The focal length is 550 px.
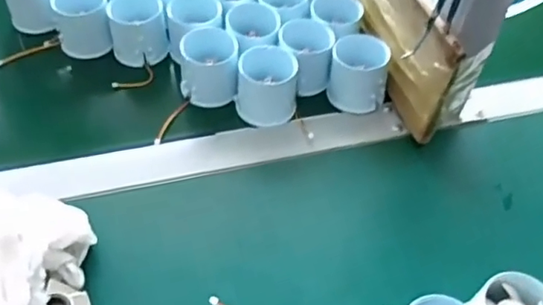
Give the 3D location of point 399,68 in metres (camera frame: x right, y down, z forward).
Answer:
(0.116, -0.077, 0.499)

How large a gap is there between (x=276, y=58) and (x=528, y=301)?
0.28 m

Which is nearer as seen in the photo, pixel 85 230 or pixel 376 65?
pixel 85 230

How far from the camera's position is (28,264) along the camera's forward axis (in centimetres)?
33.8

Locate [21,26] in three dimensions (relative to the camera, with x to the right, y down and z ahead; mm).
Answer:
(-262, -133, 577)

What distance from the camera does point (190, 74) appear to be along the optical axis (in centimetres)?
50.3

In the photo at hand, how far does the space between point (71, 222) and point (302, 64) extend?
0.25 m

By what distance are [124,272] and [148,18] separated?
262 mm

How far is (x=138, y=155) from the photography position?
18.57 inches

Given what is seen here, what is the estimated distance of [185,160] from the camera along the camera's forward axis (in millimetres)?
484

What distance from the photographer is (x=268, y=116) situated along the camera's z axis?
508 millimetres

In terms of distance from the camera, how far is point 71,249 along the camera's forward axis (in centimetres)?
39.6

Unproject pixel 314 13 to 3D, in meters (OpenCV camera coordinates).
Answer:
(0.043, -0.139, 0.546)

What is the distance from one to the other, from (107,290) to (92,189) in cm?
8.9

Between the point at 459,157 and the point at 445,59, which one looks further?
the point at 459,157

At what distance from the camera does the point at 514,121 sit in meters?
0.50

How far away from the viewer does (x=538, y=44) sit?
1.94 m

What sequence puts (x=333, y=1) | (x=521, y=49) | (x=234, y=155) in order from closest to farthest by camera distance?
(x=234, y=155) < (x=333, y=1) < (x=521, y=49)

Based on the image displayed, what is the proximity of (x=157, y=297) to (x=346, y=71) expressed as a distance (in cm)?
25.9

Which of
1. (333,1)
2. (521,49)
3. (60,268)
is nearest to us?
(60,268)

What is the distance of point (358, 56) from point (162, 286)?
0.27m

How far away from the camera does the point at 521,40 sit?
195.7cm
